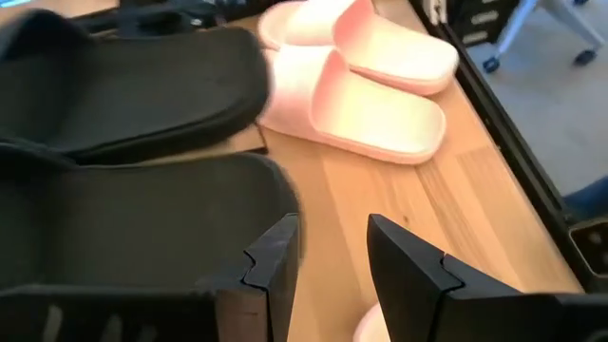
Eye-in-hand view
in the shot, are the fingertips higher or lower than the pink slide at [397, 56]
lower

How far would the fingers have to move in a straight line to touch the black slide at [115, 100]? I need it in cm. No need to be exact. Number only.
15

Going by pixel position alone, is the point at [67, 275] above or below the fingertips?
below

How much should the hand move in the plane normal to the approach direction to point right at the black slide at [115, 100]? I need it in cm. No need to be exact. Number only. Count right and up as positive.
-12, 4

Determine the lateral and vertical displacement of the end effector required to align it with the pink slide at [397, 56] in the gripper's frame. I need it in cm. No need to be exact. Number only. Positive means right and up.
9, 6

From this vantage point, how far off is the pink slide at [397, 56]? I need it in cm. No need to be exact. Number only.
35

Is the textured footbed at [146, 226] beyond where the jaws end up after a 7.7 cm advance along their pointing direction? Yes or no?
no

